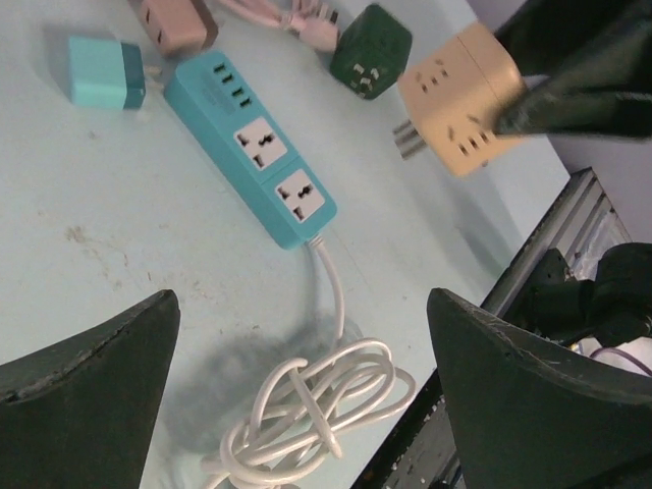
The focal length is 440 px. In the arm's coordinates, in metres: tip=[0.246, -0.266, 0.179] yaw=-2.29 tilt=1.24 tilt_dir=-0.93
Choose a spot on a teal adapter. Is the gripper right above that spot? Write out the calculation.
Teal adapter: at (212, 99)
Where the gripper would land: (168, 338)
Offset right in the image ≈ 0.008 m
Offset up in the image ≈ 0.169 m
Image right, in the arm's axes = (cos(yaw), sin(yaw)) = (cos(-2.29), sin(-2.29)) = (-0.659, -0.752)
Image up, in the arm's axes = (-sin(yaw), cos(yaw)) = (0.752, -0.659)
Move = offset right × image right + offset up × image up = 0.008 × (-0.659, -0.752) + 0.169 × (0.752, -0.659) = (0.122, -0.117) m
Goal = tip + move = (0.246, -0.266) + (0.122, -0.117) = (0.368, -0.383) m
Length of the move = √(0.122² + (-0.117)²) = 0.169 m
Lined up (within 0.02 m)? 0.169 ≥ 0.02, so no
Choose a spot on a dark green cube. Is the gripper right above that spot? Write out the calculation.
Dark green cube: at (371, 56)
Where the gripper would land: (168, 338)
Offset right in the image ≈ 0.147 m
Offset up in the image ≈ 0.255 m
Image right, in the arm's axes = (cos(yaw), sin(yaw)) = (cos(-2.29), sin(-2.29)) = (-0.659, -0.752)
Image up, in the arm's axes = (-sin(yaw), cos(yaw)) = (0.752, -0.659)
Move = offset right × image right + offset up × image up = 0.147 × (-0.659, -0.752) + 0.255 × (0.752, -0.659) = (0.095, -0.279) m
Goal = tip + move = (0.246, -0.266) + (0.095, -0.279) = (0.341, -0.545) m
Length of the move = √(0.095² + (-0.279)²) = 0.295 m
Lined up (within 0.02 m)? 0.295 ≥ 0.02, so no
